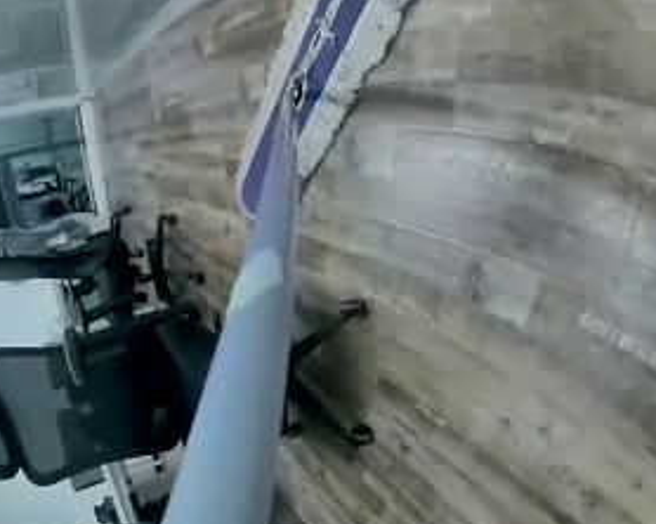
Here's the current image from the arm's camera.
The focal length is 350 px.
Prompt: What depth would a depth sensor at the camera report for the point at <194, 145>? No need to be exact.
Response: 1.6 m or so.

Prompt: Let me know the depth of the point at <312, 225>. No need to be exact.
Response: I'd estimate 1.2 m.

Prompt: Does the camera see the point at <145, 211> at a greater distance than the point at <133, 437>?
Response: yep

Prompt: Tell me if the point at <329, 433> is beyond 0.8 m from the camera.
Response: yep

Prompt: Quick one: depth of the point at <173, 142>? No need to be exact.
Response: 1.8 m or so.

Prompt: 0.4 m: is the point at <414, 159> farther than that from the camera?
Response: yep

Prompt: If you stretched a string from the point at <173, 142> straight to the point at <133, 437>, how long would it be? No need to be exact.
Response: 1.5 m

